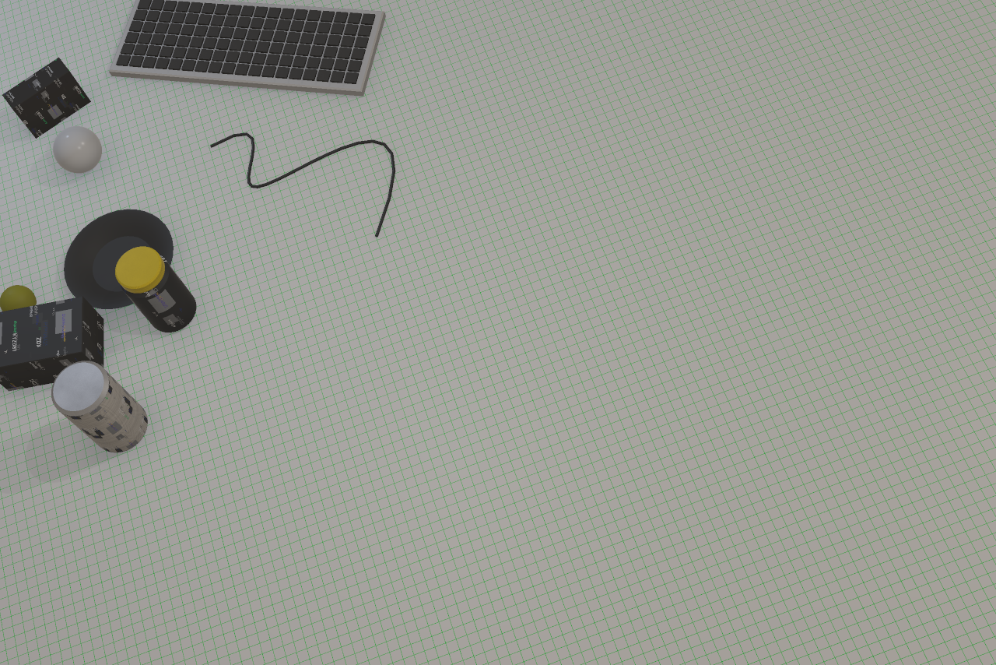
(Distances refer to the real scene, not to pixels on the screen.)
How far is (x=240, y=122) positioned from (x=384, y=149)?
0.670ft

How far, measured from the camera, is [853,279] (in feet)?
4.961

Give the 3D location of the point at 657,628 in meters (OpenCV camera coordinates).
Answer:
(0.165, 0.306, 1.372)

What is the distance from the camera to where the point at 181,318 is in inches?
62.39

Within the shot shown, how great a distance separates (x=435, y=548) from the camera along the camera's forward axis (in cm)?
144.3

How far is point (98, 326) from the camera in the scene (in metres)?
1.606

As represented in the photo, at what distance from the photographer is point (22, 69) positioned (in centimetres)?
182.3

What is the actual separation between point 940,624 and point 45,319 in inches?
41.47

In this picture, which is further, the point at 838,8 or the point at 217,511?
the point at 838,8

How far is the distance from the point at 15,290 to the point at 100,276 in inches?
3.98

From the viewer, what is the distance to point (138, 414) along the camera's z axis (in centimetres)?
152.7

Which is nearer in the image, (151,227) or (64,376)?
(64,376)

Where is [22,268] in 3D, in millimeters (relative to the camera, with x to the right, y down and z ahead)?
(-602, -81, 1679)

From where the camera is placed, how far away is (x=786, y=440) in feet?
4.726

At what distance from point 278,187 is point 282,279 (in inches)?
5.30

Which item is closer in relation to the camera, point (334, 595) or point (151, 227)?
point (334, 595)

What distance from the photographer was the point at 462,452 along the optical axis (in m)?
1.487
